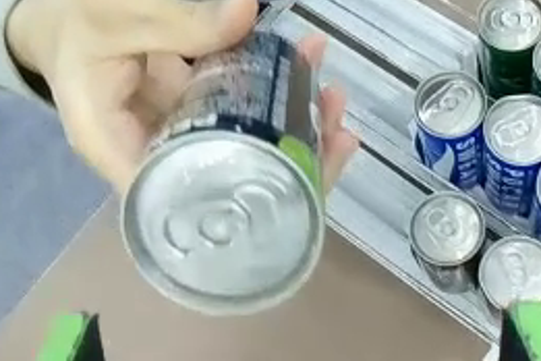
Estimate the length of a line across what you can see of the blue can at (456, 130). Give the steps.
Physical size: about 4.4 cm
Endpoints: (417, 130), (481, 130)
Size in pixels = 481 - 417 = 64 px
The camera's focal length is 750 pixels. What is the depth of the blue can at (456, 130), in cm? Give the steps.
Distance = focal length * physical size / size in pixels = 750 * 4.4 / 64 = 51.6 cm
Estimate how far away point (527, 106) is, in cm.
49.5
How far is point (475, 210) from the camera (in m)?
0.493
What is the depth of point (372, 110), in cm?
66.7
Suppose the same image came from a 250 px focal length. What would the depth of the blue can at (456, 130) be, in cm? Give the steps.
Distance = focal length * physical size / size in pixels = 250 * 4.4 / 64 = 17.2 cm
